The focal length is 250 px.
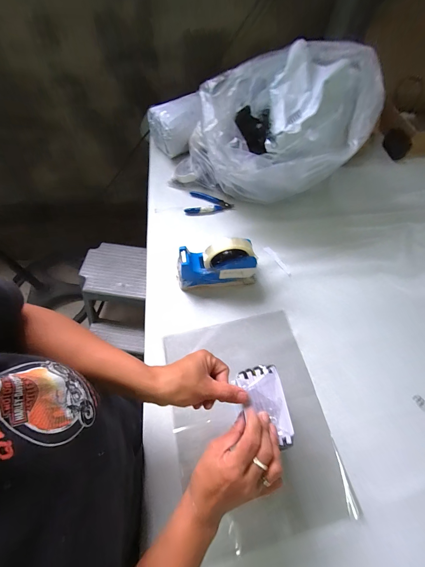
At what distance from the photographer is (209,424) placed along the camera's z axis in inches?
16.58

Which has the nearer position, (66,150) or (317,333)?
(317,333)

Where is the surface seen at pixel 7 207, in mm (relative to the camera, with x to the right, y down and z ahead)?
(-1097, -405, 1350)

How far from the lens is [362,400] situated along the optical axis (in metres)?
0.449

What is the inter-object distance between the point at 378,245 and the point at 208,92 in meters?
0.510

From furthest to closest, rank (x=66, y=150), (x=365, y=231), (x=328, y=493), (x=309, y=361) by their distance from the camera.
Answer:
(x=66, y=150) → (x=365, y=231) → (x=309, y=361) → (x=328, y=493)

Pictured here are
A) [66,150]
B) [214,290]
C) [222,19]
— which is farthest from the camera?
[66,150]

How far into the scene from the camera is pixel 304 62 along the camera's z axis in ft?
1.599

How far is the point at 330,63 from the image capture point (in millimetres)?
504

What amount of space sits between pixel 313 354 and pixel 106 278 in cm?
83.3

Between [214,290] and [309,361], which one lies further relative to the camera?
[214,290]

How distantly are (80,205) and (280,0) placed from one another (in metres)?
1.188

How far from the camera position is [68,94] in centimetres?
91.4

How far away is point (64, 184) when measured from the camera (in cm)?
127.1

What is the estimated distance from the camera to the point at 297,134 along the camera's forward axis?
0.485 m

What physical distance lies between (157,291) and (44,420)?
350 millimetres

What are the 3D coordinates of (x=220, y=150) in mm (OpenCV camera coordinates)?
(16, -271, 514)

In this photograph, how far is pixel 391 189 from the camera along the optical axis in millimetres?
697

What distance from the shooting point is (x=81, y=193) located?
51.59 inches

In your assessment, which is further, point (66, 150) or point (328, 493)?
point (66, 150)

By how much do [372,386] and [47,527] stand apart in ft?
1.630

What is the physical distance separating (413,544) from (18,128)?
1.663m

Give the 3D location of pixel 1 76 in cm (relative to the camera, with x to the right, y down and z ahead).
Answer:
(-73.4, -71.8, 87.5)
